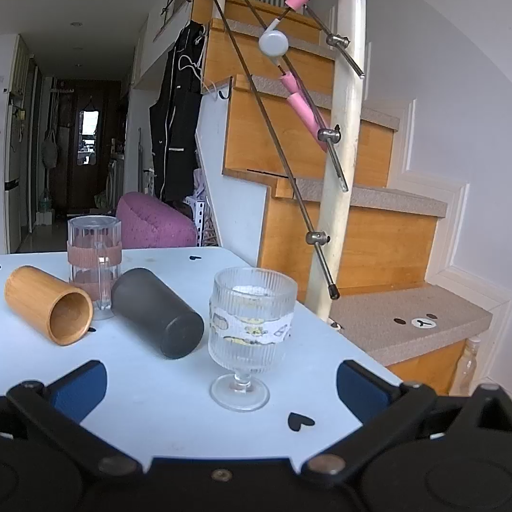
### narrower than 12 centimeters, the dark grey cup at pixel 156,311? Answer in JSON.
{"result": true}

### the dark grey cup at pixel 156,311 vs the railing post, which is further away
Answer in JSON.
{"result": "railing post"}

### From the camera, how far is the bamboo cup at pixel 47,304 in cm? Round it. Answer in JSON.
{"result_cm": 35}

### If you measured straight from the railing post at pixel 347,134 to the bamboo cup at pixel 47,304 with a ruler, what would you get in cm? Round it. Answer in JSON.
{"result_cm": 48}

